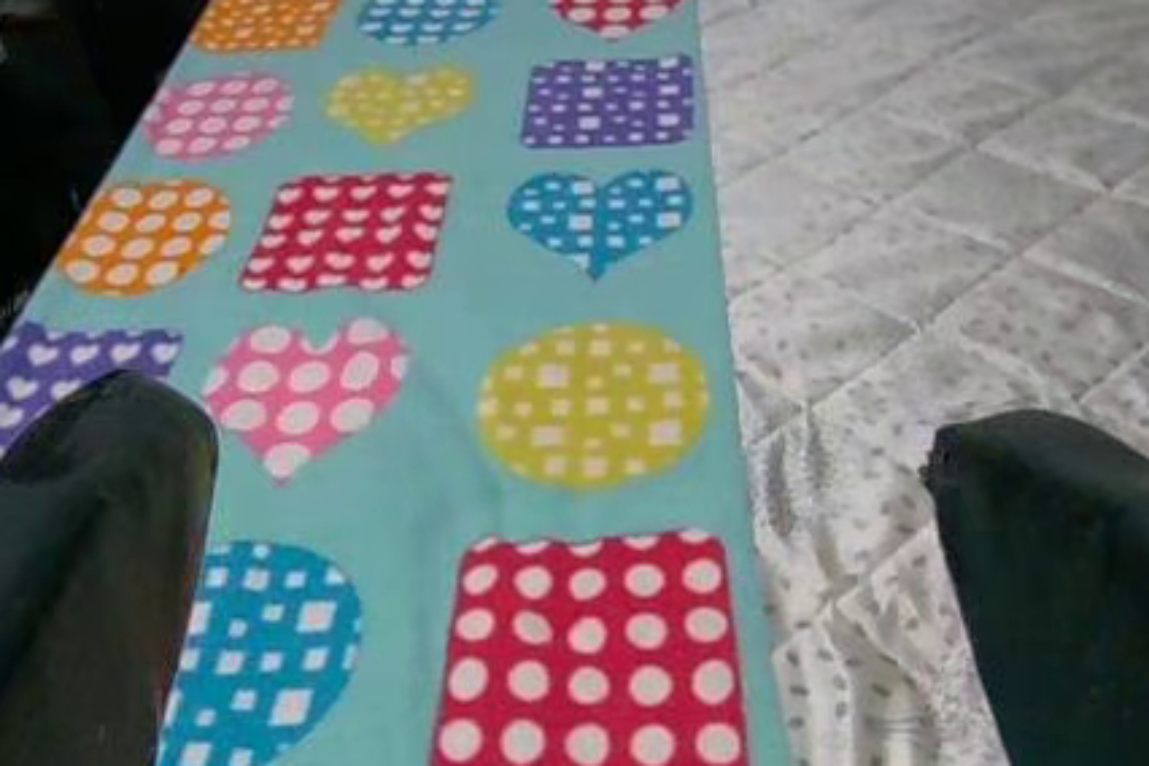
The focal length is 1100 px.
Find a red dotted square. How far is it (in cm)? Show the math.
Pixel: (589, 670)
Edge pixels: (446, 670), (737, 670)
Size in pixels = 737 - 446 = 291 px
Real size ≈ 13.4 cm
Distance from the camera = focal length · real size / size in pixels = 1100 · 13.4 / 291 = 50.7 cm
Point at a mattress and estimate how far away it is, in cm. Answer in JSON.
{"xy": [1028, 79], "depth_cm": 83.6}
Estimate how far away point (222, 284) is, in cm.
75.3
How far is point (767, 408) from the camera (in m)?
0.619
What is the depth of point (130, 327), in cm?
72.9
